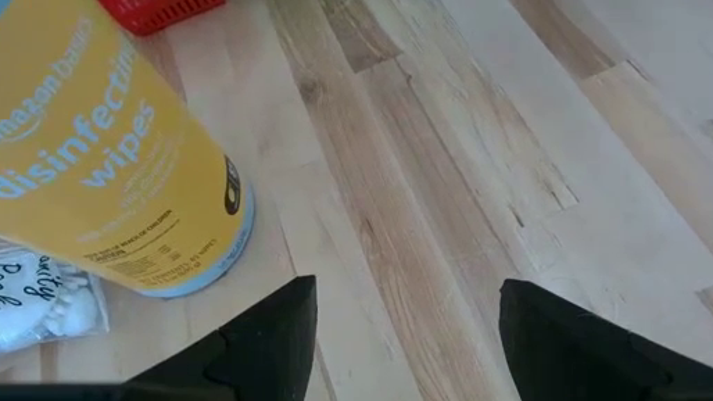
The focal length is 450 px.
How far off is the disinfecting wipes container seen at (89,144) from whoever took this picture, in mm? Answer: about 176 mm
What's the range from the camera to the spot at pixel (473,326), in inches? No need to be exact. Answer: about 10 in
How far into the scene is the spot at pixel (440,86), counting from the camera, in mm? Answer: about 324 mm
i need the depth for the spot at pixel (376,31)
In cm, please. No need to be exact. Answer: about 36 cm
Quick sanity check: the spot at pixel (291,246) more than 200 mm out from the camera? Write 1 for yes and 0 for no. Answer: 1
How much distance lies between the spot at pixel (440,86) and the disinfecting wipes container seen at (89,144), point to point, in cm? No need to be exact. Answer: about 23 cm
